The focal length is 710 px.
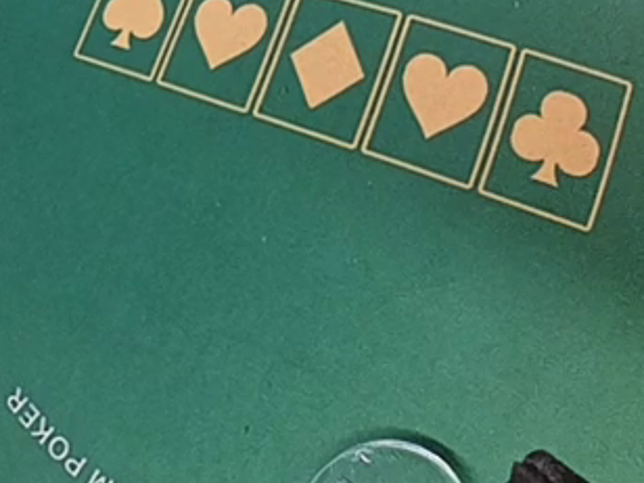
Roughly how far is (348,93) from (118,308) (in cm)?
12.4

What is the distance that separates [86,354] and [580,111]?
0.699ft

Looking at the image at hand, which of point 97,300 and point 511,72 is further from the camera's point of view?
point 97,300

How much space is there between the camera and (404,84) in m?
0.258

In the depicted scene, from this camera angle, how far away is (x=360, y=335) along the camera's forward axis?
0.840 ft

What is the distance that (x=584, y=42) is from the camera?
243 mm

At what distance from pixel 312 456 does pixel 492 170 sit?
121 millimetres

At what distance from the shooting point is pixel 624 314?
23.5 cm

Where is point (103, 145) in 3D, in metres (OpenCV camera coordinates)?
(-0.091, -0.040, 0.285)

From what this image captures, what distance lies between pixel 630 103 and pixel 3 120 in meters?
0.264

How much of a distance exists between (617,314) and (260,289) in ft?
0.427

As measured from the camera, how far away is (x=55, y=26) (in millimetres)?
296

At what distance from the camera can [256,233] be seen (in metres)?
0.268

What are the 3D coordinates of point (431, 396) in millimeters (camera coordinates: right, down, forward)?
(40, 55, 249)

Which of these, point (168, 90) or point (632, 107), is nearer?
point (632, 107)

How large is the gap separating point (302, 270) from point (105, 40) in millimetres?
132

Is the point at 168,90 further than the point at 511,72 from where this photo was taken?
Yes

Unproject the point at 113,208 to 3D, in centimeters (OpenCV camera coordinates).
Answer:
(-8.5, -1.3, 28.2)

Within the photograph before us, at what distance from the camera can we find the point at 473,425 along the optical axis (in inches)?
9.64

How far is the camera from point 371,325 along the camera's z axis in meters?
0.256

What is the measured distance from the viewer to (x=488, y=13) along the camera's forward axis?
0.827 feet
